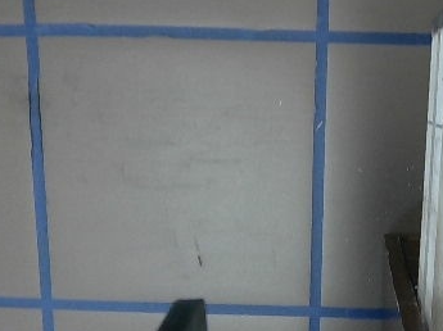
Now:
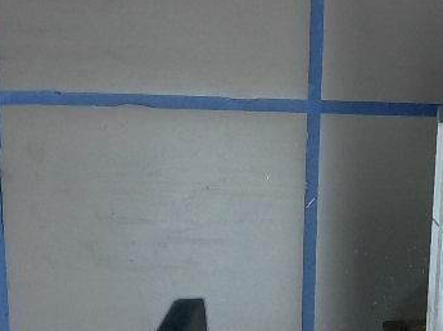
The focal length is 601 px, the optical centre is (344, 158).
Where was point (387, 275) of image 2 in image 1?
[388, 192]
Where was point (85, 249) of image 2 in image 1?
[116, 169]
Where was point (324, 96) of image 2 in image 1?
[331, 27]
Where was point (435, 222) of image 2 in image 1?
[430, 122]
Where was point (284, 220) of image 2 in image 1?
[295, 141]
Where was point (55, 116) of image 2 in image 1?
[89, 47]
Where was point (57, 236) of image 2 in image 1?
[90, 157]
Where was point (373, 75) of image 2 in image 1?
[375, 8]
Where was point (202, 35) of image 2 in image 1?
out of view
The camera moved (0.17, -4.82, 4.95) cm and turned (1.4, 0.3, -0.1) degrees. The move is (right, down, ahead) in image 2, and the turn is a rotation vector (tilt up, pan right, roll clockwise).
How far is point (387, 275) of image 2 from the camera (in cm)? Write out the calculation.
Same point in image 1: (388, 192)
Lens distortion: small
Without the rotation = (388, 192) rotated by (-1.4, -0.3, 0.1) degrees = (385, 207)
Shift in y = 207 - 275 = -68 px
Pixels from centre = 207 - 158 = 49 px
Depth = (focal length × move down - pixels from centre × move ahead) / shift = (601 × (-4.82) - 49 × 4.95) / (-68) = (-2896.82 - 242.55) / (-68) = -3139.37 / (-68) = 46.2 cm
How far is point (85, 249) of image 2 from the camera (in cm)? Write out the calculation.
Same point in image 1: (116, 169)
Lens distortion: small
Without the rotation = (116, 169) rotated by (-1.4, -0.3, 0.1) degrees = (112, 183)
Shift in y = 183 - 249 = -66 px
Pixels from centre = 183 - 158 = 25 px
Depth = (focal length × move down - pixels from centre × move ahead) / shift = (601 × (-4.82) - 25 × 4.95) / (-66) = (-2896.82 - 123.75) / (-66) = -3020.57 / (-66) = 45.8 cm
